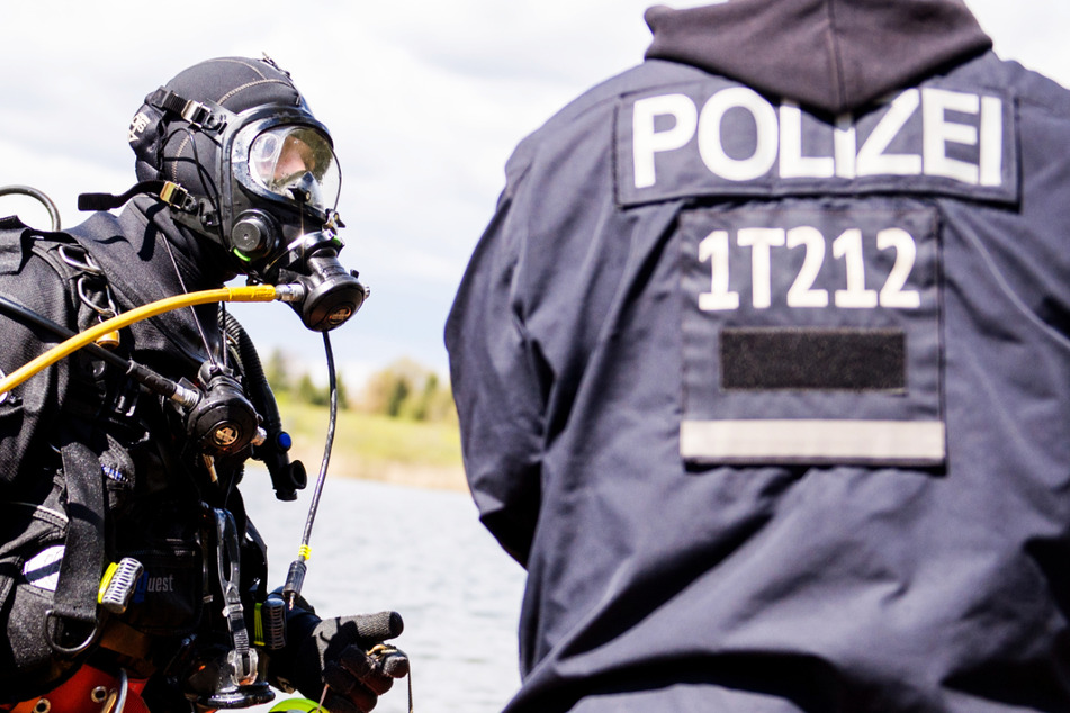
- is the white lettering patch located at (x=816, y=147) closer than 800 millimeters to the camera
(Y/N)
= N
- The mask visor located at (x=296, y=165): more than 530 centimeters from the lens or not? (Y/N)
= N
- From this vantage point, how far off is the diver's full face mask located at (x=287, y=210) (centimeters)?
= 228.7
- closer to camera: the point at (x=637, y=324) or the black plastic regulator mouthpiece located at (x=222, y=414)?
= point at (x=637, y=324)
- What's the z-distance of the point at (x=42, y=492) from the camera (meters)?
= 1.998
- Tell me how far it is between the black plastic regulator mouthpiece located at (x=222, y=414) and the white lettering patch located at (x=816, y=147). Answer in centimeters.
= 90.0
